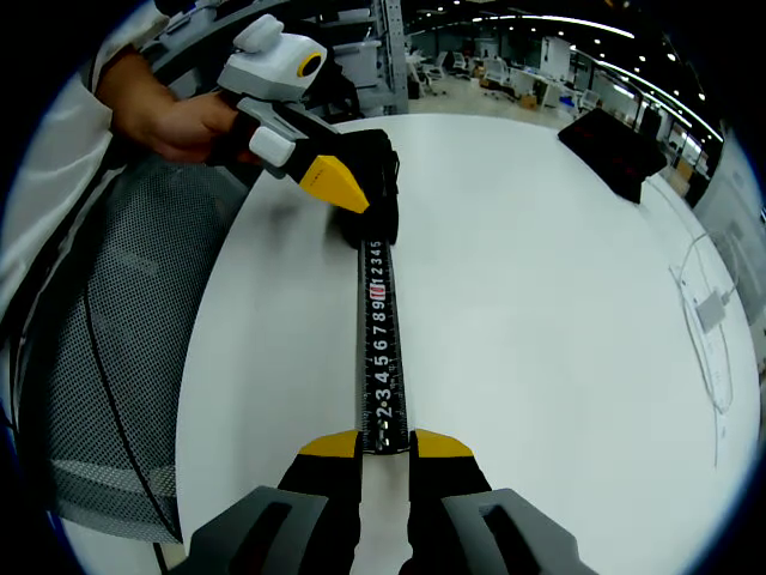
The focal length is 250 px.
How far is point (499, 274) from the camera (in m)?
0.18
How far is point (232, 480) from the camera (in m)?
0.12
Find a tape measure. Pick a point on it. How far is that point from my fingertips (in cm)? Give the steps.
Where the fingertips would meet: at (393, 421), depth ≈ 12.5 cm
Tape measure: at (384, 407), depth ≈ 11.7 cm
Forward = object depth - fingertip depth = 11.7 - 12.5 = -0.8 cm
Right of the fingertips ≈ -0.5 cm
Down from the fingertips ≈ -1.2 cm
Straight-line distance = sqrt(forward^2 + right^2 + down^2) = sqrt((-0.8)^2 + (-0.5)^2 + (-1.2)^2) = 1.5 cm
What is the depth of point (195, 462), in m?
0.12
